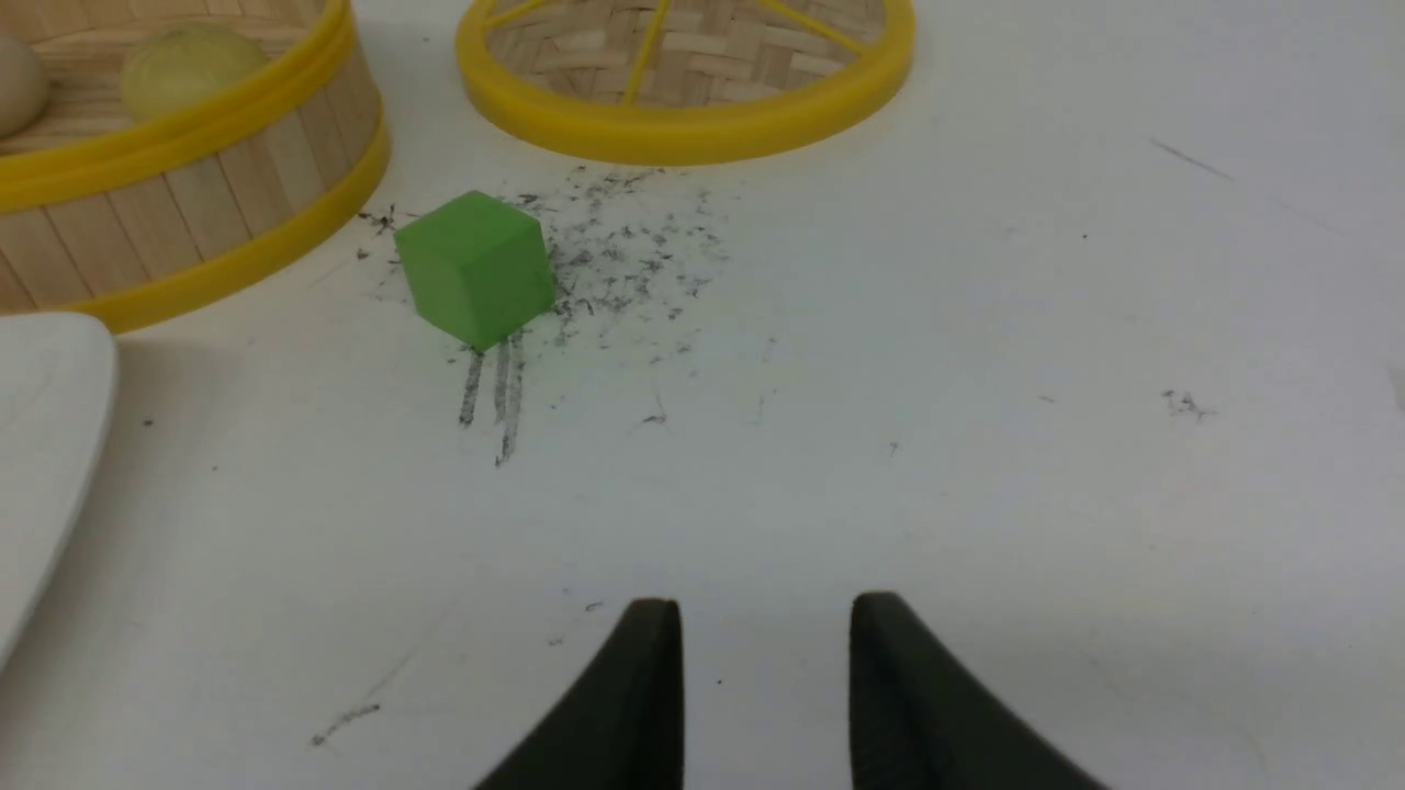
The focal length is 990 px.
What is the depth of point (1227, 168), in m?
0.40
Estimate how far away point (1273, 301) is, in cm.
33.5
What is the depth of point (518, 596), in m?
0.26
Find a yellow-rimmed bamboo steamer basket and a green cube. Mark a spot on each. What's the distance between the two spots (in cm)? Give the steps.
Yellow-rimmed bamboo steamer basket: at (188, 221), depth: about 33.6 cm
Green cube: at (475, 270), depth: about 31.3 cm
Difference across the image: about 10.4 cm
Depth difference = 33.6 - 31.3 = 2.3 cm
Distance = sqrt(difference across the image^2 + depth difference^2) = sqrt(10.4^2 + 2.3^2) = 10.7 cm
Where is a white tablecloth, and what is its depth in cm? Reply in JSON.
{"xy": [1044, 330], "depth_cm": 32.9}
